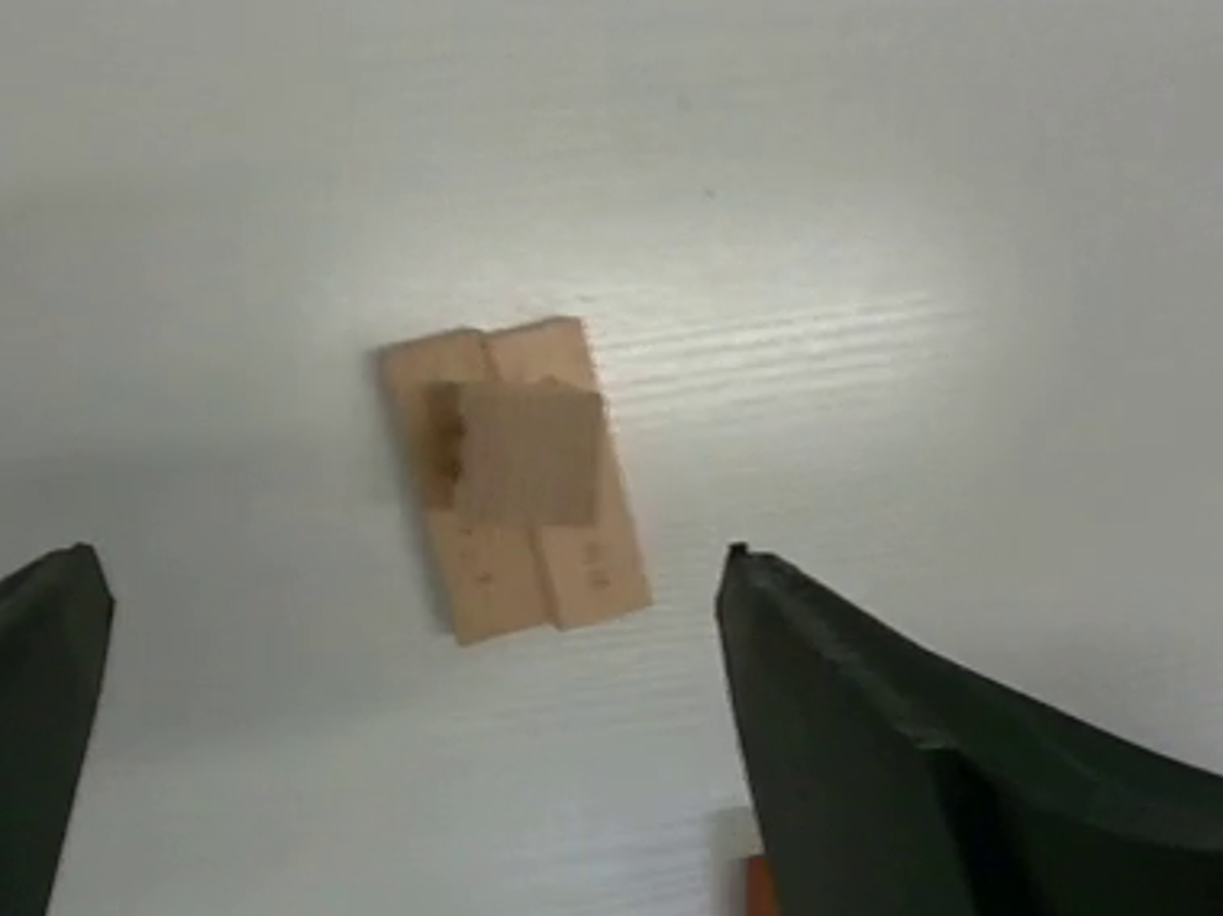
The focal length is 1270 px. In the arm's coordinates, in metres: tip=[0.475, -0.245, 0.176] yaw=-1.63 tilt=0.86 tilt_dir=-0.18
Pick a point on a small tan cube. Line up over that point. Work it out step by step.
Small tan cube: pixel (534, 437)
Going straight down, the gripper lands at: (341, 483)
Offset right in the image ≈ 0.041 m
Offset up in the image ≈ 0.012 m
Image right, in the arm's axes = (cos(yaw), sin(yaw)) = (cos(-1.63), sin(-1.63)) = (-0.059, -0.998)
Image up, in the arm's axes = (-sin(yaw), cos(yaw)) = (0.998, -0.059)
Move = offset right × image right + offset up × image up = 0.041 × (-0.059, -0.998) + 0.012 × (0.998, -0.059) = (0.010, -0.042) m
New position = tip + move = (0.475, -0.245) + (0.010, -0.042) = (0.485, -0.287) m
Length of the move = √(0.010² + (-0.042)²) = 0.043 m
Lined up already (within 0.02 m)? 0.043 ≥ 0.02, so no
